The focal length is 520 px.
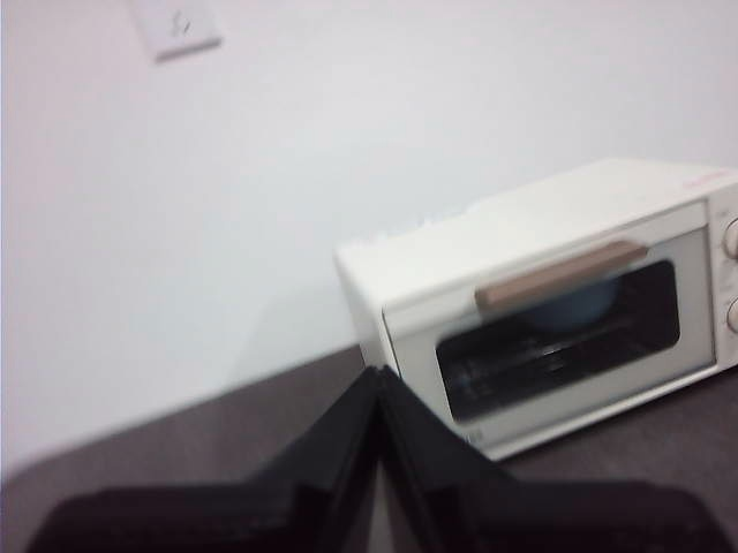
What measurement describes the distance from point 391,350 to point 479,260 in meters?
0.106

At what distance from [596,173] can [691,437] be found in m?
0.293

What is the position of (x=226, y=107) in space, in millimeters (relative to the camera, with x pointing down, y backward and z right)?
(-212, -654, -188)

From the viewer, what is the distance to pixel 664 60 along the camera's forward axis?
767 mm

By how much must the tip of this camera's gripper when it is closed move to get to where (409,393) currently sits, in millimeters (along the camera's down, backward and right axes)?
(-4, 9, 6)

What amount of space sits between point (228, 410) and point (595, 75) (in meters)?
0.693

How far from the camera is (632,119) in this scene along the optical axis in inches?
30.76

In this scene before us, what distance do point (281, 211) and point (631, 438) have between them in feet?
1.586

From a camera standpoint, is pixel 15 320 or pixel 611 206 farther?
pixel 15 320

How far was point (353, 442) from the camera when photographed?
91mm

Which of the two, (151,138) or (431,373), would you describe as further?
(151,138)

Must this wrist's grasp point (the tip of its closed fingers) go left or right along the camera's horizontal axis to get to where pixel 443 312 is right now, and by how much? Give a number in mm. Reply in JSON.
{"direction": "right", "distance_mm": 51}

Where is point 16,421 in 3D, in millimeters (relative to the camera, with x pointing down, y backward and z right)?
(190, -691, -475)

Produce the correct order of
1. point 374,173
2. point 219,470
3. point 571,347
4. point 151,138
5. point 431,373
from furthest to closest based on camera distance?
1. point 374,173
2. point 151,138
3. point 219,470
4. point 571,347
5. point 431,373

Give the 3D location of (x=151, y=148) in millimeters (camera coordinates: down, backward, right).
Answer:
(-160, -649, -279)

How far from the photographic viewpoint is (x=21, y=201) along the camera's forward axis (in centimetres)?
63.3

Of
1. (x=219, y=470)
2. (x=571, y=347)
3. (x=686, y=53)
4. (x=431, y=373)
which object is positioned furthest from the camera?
(x=686, y=53)

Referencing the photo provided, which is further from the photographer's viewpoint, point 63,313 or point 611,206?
point 63,313

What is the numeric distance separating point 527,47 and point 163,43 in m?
0.469

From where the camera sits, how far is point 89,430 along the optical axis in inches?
28.28

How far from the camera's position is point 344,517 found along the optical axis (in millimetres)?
83

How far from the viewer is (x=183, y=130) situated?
0.651 m

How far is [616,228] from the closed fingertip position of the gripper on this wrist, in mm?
365

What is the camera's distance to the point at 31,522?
584 mm

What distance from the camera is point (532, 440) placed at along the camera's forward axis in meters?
0.471

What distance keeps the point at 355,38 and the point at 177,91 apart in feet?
0.756

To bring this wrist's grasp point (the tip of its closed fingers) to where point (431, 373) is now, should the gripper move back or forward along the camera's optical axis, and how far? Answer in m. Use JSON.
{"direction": "forward", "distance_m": 0.308}
